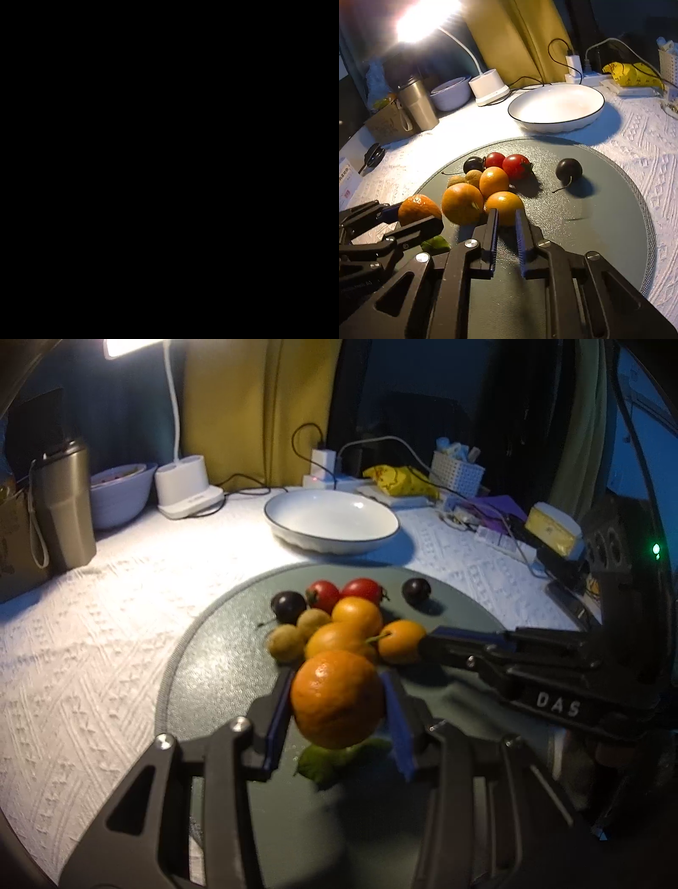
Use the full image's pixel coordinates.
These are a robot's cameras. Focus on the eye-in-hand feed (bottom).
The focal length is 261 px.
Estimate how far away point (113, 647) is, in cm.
15.0
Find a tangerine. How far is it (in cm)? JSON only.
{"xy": [337, 699], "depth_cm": 9.2}
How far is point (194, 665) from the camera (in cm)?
15.8
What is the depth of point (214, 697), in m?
0.145
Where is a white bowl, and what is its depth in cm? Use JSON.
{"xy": [333, 522], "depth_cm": 35.0}
